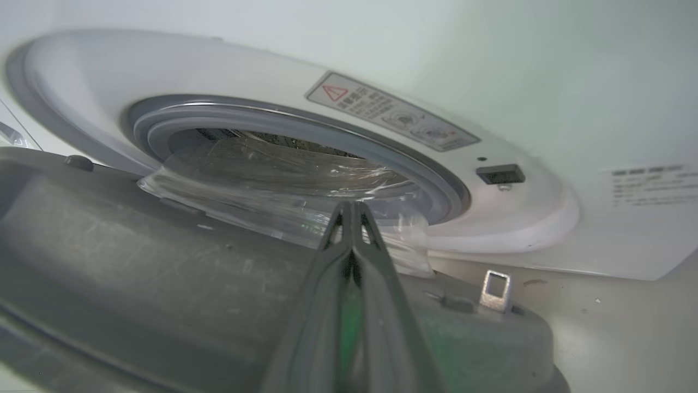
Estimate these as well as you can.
Question: How far back from the lens is the point at <563, 327>?
Answer: Its depth is about 47.1cm.

Question: Estimate the distance between the camera and the point at <585, 373>.
Answer: About 42.9cm from the camera.

Question: What is the direct line distance between the point at <625, 308> and the point at <563, 327>?
Answer: approx 10.1cm

Question: Estimate, in the real 3D scene, the distance from the point at <594, 359> to the point at <618, 378>.
Answer: Around 3.9cm.

Question: What's the depth of the point at <625, 308> in this frame?
Answer: About 42.1cm.

Question: Say the depth of the point at <618, 310>.
Answer: Somewhere near 42.5cm.

Question: Please tell me the depth of the point at <570, 336> as seen from the camera.
Answer: The depth is 45.9cm.

